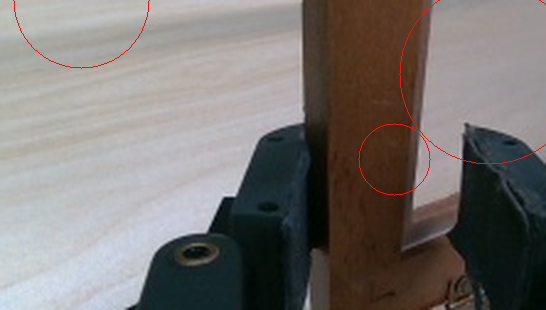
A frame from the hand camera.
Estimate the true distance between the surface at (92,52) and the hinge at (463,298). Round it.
About 0.18 metres.
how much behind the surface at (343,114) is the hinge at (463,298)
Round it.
The hinge at (463,298) sits 0.02 metres further back.
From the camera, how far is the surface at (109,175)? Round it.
The depth is 0.19 metres.
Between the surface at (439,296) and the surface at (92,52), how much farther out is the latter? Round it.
0.12 metres.
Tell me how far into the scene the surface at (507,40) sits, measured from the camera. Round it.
The depth is 0.09 metres.
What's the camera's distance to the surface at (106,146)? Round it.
About 0.20 metres from the camera.
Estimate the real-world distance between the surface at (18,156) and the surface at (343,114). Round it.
0.15 metres or so.
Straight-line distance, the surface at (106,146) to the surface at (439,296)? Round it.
0.13 metres or so.
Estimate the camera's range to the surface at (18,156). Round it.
Looks like 0.19 metres.
